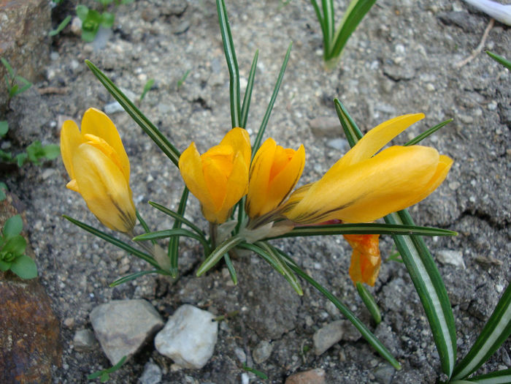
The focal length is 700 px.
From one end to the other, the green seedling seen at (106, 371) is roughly 0.4 in.
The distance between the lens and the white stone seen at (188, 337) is 7.2 in.
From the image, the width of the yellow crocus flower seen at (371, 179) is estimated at 0.6 in.
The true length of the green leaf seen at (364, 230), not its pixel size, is 1.7 in.
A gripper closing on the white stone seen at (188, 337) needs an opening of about 0.6 in.
